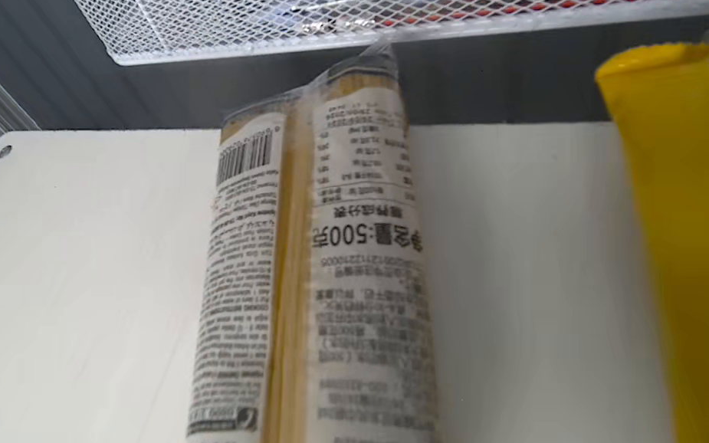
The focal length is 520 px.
Is the camera more than 0.4 m away from the surface at <116, 372>? (Y/N)
N
Could you estimate how far the surface at <23, 106> is from the camera?
0.655 m
Between the surface at <638, 291> and the surface at <375, 181>, how far is it?
0.080 m
Distance, the surface at <234, 271> to the surface at <182, 247>?
0.063 m
Which has the lower depth value, the surface at <375, 181> or the surface at <182, 247>?
the surface at <375, 181>
Is the distance from the camera to the surface at <658, 13> smaller than the distance from the camera to the surface at <638, 291>? (Y/N)
N
distance from camera to the surface at <234, 271>?
0.184 m
